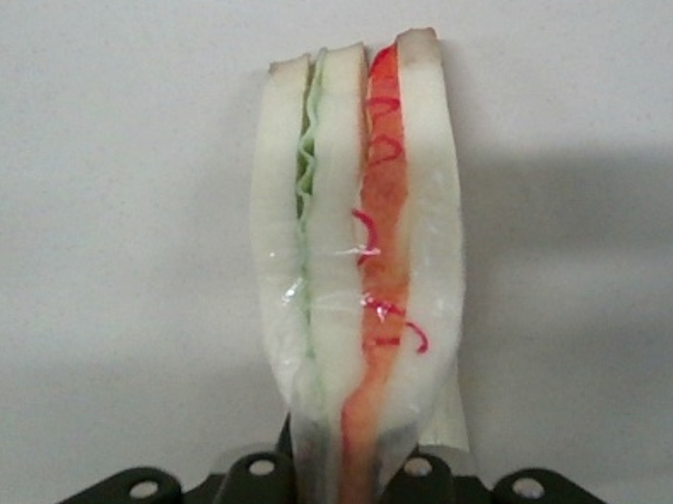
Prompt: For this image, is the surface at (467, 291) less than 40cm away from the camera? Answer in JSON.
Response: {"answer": true}

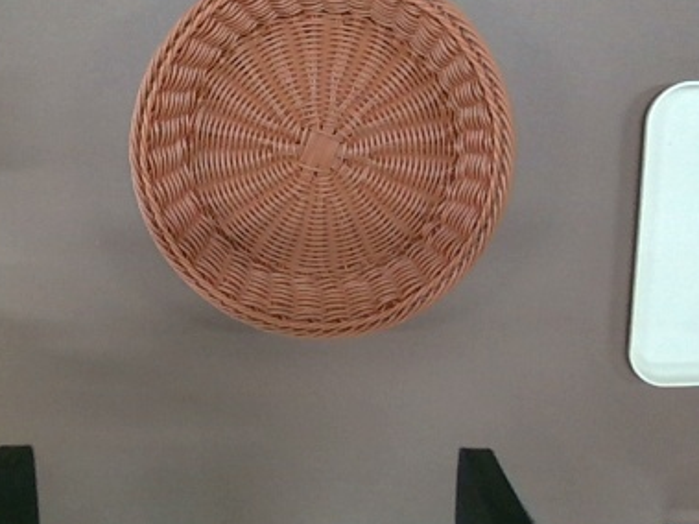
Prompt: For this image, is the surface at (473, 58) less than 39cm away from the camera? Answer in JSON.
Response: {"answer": false}

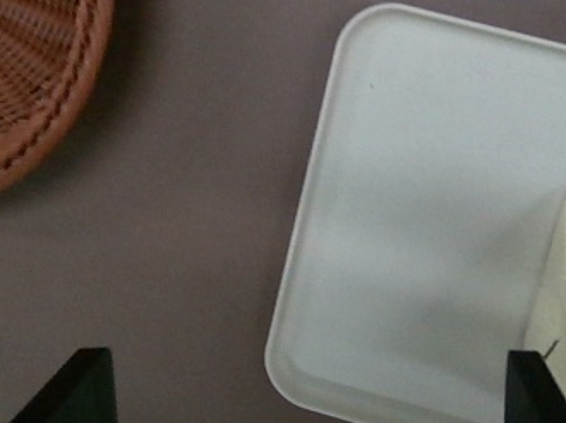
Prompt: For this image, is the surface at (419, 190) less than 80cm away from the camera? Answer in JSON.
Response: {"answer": true}

